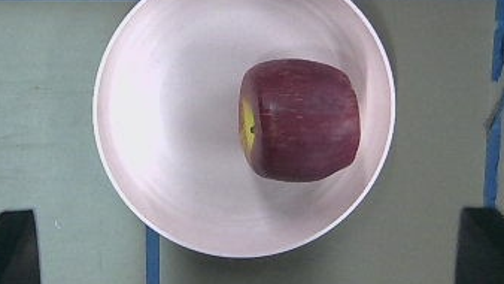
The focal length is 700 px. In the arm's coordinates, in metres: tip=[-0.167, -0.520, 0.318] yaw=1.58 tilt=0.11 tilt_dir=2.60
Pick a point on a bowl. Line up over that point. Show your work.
Bowl: pixel (178, 57)
Going straight down, the gripper lands at: (198, 63)
Error right in the picture ≈ -0.013 m
Error up in the picture ≈ 0.004 m
Picture right, in the arm's axes = (cos(yaw), sin(yaw)) = (cos(1.58), sin(1.58)) = (-0.009, 1.000)
Picture up, in the arm's axes = (-sin(yaw), cos(yaw)) = (-1.000, -0.009)
Move = error right * picture right + error up * picture up = -0.013 * (-0.009, 1.000) + 0.004 * (-1.000, -0.009) = (-0.004, -0.013) m
Target = tip + move = (-0.167, -0.520) + (-0.004, -0.013) = (-0.171, -0.533) m
Length of the move = sqrt((-0.004)^2 + (-0.013)^2) = 0.014 m
Lined up already (within 0.02 m)? 0.014 < 0.02, so yes
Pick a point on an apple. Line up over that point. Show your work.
Apple: pixel (297, 102)
Going straight down, the gripper lands at: (198, 63)
Error right in the picture ≈ 0.055 m
Error up in the picture ≈ -0.015 m
Picture right, in the arm's axes = (cos(yaw), sin(yaw)) = (cos(1.58), sin(1.58)) = (-0.009, 1.000)
Picture up, in the arm's axes = (-sin(yaw), cos(yaw)) = (-1.000, -0.009)
Move = error right * picture right + error up * picture up = 0.055 * (-0.009, 1.000) + (-0.015) * (-1.000, -0.009) = (0.015, 0.055) m
Target = tip + move = (-0.167, -0.520) + (0.015, 0.055) = (-0.152, -0.465) m
Length of the move = sqrt(0.015^2 + 0.055^2) = 0.057 m
Lined up already (within 0.02 m)? 0.057 >= 0.02, so no
